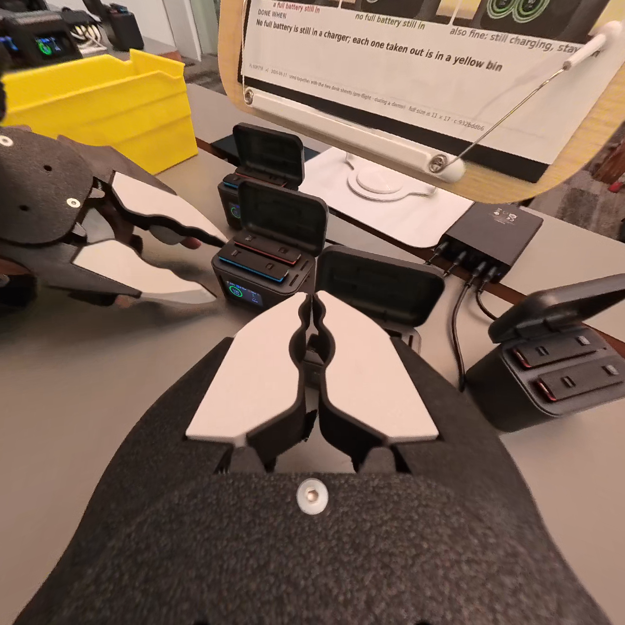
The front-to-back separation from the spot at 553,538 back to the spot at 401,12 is 1.1 inches.
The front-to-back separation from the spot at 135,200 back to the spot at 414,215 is 5.1 inches.
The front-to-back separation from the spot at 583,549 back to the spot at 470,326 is 3.4 inches.
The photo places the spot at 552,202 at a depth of 62.8 inches.
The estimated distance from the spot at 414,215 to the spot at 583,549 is 12.0 inches.
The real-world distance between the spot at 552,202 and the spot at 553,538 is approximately 83.3 inches.
